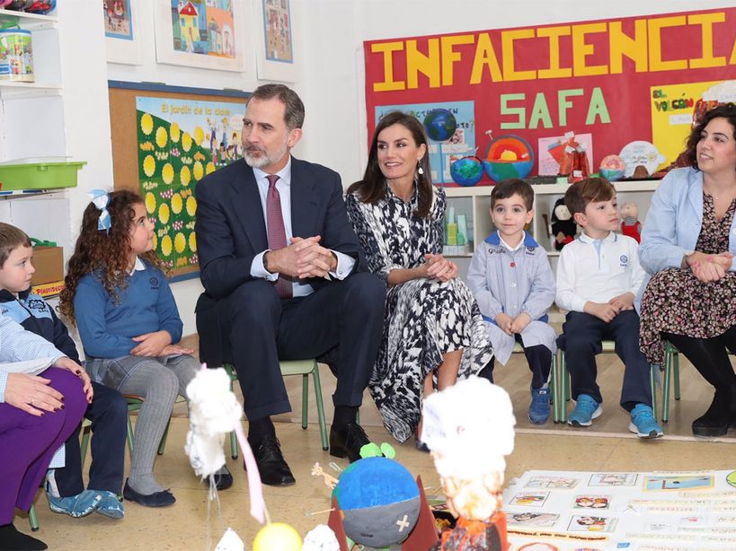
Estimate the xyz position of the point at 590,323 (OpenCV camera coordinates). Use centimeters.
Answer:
(79, 17, 340)

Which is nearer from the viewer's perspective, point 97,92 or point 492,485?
point 492,485

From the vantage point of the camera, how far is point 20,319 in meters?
2.67

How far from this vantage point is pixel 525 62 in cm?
603

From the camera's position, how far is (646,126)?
5810mm

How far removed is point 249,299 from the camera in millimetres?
2832

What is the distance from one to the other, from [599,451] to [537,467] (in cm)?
28

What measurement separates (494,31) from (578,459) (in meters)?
3.79

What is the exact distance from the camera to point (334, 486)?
6.64 ft

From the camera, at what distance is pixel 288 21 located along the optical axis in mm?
6272

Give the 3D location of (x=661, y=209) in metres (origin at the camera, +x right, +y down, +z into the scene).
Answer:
(1.02, -0.23, 3.35)

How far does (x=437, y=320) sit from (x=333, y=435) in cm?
49

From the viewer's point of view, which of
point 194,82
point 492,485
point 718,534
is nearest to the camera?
point 492,485

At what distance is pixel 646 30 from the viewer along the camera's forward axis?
5.77 metres

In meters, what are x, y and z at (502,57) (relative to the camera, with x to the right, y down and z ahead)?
(0.86, -1.38, 6.08)

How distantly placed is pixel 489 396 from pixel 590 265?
8.09 ft

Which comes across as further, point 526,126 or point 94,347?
point 526,126

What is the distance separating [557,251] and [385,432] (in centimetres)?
274

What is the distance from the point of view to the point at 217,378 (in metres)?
1.24

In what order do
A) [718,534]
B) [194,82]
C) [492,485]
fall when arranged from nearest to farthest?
[492,485] < [718,534] < [194,82]

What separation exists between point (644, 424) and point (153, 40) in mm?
3236

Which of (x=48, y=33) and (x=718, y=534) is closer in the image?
(x=718, y=534)

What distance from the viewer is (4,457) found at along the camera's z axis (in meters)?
2.18
